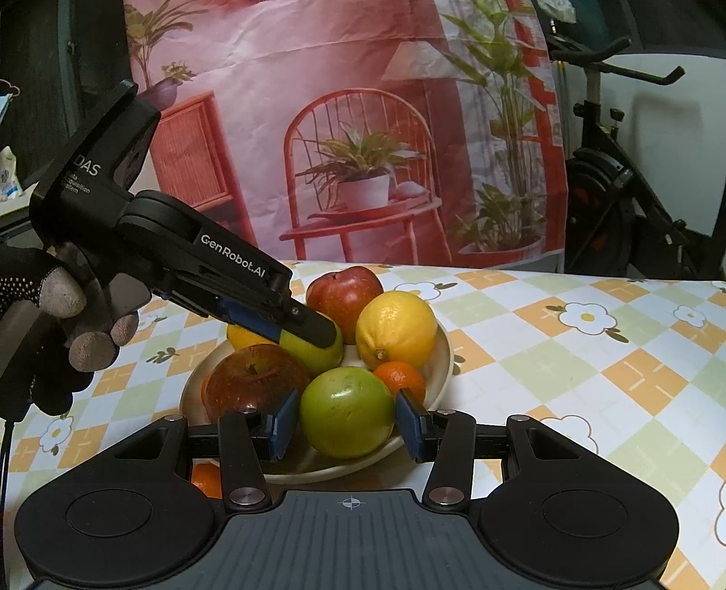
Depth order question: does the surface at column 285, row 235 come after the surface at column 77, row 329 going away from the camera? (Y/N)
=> Y.
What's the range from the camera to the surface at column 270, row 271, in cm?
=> 15.5cm.
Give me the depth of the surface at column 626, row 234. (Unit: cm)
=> 79.9cm.
